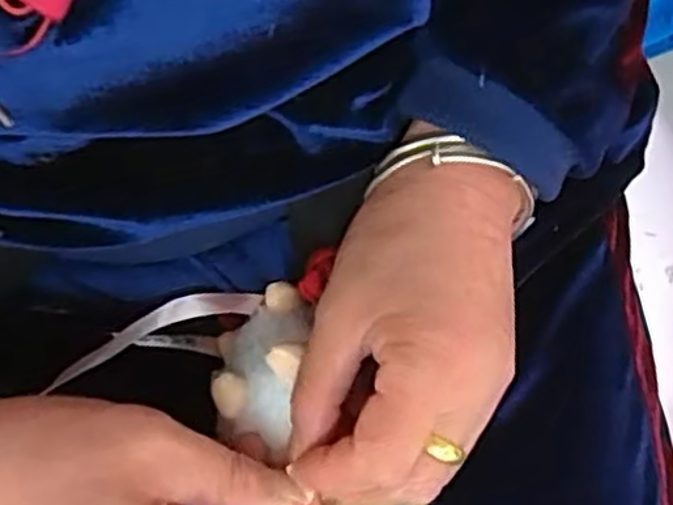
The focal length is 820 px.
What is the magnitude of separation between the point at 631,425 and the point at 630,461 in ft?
0.05

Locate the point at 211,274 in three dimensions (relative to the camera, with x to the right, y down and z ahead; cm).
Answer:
(-4.9, 1.0, 34.9)

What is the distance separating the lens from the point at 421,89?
1.006 feet

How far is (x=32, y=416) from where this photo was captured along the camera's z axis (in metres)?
0.28

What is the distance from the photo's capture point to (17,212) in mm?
300

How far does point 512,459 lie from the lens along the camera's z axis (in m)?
0.31

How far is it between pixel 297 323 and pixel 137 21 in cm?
14.4

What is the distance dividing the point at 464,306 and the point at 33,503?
146mm

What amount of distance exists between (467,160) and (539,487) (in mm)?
127

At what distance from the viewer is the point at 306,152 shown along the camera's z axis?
1.043 ft

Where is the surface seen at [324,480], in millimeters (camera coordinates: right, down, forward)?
(-3, 80, 288)

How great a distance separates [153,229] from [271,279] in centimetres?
7.2

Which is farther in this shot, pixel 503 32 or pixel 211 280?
pixel 211 280

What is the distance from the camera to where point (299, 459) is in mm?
298

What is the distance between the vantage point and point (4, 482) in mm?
265

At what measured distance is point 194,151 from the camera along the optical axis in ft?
1.02

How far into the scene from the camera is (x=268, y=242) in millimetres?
348

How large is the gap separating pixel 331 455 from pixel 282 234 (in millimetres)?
100

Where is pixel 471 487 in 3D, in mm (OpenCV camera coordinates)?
(53, 93, 315)
